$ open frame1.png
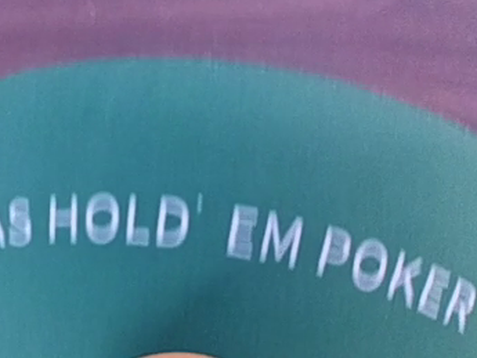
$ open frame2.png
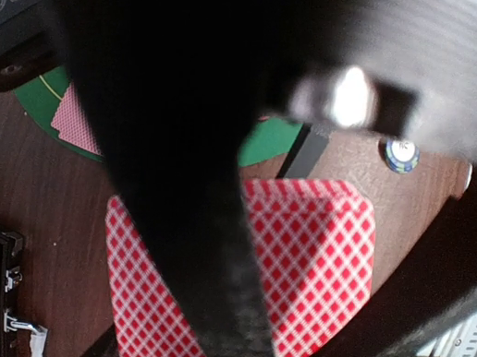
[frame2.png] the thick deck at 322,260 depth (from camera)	64 millimeters
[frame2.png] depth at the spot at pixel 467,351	291 millimeters
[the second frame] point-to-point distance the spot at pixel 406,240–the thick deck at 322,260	277 millimeters
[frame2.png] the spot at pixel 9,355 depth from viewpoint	263 millimeters
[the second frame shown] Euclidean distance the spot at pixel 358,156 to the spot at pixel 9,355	459 millimeters
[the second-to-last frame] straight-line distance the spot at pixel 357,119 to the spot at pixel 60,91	87 millimeters
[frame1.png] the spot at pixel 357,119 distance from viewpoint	131 millimeters
